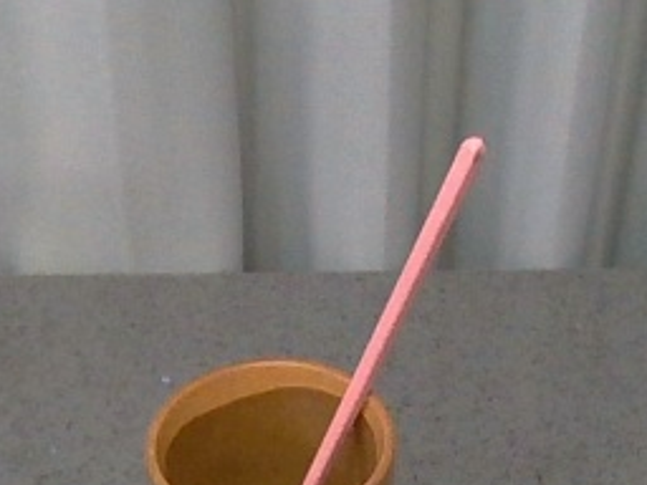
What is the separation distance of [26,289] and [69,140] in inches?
3.91

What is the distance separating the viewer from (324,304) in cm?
62.1

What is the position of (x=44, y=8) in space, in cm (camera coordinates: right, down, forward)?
(-15.9, -13.3, 56.9)

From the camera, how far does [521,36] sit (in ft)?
2.024

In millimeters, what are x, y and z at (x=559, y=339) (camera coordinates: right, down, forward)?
(138, 57, 593)

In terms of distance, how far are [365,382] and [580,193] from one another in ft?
1.185

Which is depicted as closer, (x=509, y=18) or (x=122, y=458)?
(x=122, y=458)

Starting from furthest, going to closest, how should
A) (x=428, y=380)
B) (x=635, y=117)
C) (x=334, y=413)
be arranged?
1. (x=635, y=117)
2. (x=428, y=380)
3. (x=334, y=413)

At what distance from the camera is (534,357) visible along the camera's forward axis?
1.895ft

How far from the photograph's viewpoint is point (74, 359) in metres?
0.569

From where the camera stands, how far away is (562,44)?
0.605 meters

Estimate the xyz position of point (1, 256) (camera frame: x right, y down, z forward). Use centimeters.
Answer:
(-21.5, 0.9, 66.6)

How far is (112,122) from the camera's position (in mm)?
591

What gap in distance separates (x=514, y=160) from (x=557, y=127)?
0.038m

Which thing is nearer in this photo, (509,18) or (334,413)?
(334,413)

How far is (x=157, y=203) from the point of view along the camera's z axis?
62.2cm

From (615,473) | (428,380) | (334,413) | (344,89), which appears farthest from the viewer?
(344,89)

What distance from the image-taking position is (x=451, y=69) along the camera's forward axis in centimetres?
63.9

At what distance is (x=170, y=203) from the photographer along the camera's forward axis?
2.050 ft

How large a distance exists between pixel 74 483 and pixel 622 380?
299mm

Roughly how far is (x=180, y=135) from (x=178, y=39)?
6.0cm

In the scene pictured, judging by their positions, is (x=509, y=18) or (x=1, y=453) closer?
(x=1, y=453)

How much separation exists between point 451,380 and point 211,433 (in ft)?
0.754
